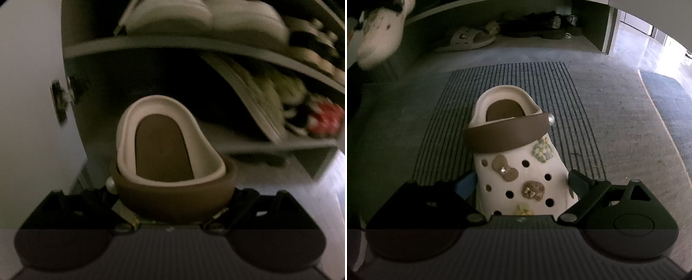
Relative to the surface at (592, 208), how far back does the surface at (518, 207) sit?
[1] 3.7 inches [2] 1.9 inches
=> 2
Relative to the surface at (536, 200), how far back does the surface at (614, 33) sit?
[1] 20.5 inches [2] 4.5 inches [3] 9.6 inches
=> 3
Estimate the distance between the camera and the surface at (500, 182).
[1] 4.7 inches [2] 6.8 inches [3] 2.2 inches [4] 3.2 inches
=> 1
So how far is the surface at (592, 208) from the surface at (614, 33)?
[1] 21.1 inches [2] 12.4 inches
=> 1
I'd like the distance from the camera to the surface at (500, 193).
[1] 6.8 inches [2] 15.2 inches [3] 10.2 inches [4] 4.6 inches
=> 4
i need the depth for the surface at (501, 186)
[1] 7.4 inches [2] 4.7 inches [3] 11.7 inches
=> 2
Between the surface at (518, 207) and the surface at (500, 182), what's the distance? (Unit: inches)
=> 0.9 inches.
